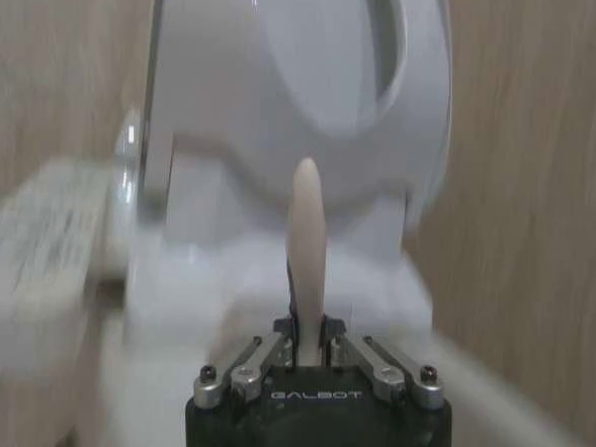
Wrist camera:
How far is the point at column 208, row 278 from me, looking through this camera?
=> 34.0 centimetres.
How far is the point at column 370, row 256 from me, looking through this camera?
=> 45.9 centimetres.
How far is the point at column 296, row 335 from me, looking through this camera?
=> 18.0 centimetres.
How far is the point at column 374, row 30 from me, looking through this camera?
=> 46.9 centimetres.
